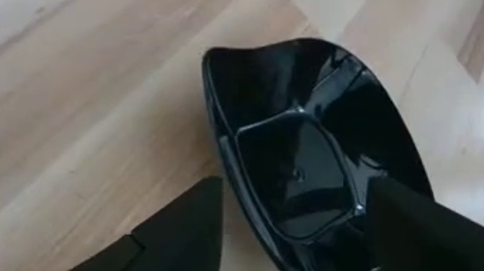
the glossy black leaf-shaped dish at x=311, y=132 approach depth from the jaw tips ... 5.6 centimetres
